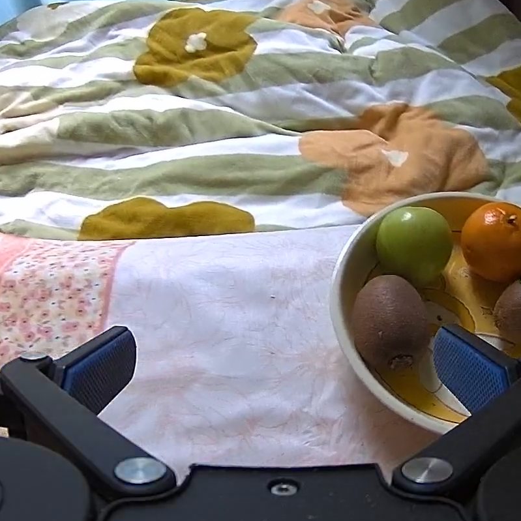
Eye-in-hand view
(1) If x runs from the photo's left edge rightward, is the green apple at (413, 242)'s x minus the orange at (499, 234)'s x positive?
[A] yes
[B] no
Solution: B
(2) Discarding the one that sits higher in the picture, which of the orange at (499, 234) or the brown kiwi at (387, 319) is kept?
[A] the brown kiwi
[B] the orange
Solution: A
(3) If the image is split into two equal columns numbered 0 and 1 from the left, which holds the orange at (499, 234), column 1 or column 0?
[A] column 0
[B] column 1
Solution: B
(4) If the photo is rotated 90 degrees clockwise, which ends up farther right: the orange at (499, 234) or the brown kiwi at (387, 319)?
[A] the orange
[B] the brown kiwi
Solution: A
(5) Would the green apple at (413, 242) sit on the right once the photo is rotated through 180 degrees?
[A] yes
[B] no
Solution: B
